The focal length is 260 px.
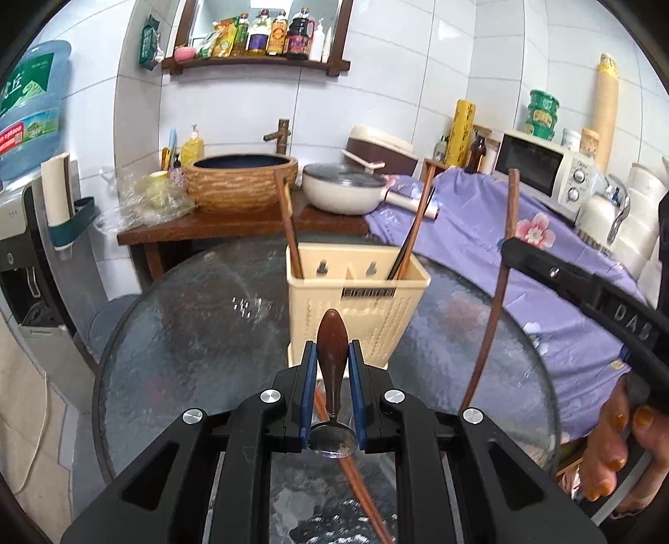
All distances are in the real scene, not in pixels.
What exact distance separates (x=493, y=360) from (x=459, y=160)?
40.27 inches

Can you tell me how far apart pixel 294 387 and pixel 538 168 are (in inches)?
42.90

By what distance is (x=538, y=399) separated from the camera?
0.979ft

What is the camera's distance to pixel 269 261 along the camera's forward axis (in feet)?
1.77

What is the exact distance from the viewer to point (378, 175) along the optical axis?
33.31 inches

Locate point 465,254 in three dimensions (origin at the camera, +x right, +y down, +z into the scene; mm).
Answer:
(414, -85, 734)

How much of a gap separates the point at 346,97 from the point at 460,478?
4.032ft

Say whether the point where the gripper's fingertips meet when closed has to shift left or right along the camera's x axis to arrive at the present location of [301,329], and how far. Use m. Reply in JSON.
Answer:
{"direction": "left", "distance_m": 0.033}

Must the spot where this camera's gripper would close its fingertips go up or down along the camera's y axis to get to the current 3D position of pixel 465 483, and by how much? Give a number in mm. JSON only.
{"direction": "down", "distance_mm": 22}

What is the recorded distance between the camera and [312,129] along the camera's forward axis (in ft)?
3.20

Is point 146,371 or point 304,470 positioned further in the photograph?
point 146,371

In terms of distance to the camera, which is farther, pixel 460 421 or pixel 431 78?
pixel 431 78

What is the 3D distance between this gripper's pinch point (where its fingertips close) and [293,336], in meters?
0.15

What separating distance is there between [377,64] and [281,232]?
3.019ft

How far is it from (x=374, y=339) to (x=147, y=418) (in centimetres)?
30.0

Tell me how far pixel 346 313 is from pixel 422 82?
1294 mm

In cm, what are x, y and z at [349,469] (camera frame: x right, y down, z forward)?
(1.6, 19.6, 21.6)

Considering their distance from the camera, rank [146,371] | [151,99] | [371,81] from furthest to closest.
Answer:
[371,81] > [151,99] > [146,371]

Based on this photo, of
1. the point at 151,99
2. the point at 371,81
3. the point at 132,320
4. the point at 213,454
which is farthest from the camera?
the point at 371,81

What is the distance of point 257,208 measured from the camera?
0.73 m

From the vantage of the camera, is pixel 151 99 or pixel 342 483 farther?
pixel 151 99

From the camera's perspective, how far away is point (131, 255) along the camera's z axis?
65.8cm

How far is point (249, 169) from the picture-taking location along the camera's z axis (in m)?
0.63

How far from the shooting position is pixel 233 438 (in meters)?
0.06

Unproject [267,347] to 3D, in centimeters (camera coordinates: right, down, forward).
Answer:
(-9.5, 9.4, 35.1)

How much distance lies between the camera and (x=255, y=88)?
79.7 centimetres

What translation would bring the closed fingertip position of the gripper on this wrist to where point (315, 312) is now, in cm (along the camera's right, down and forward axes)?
(-1.8, -0.5, 11.5)
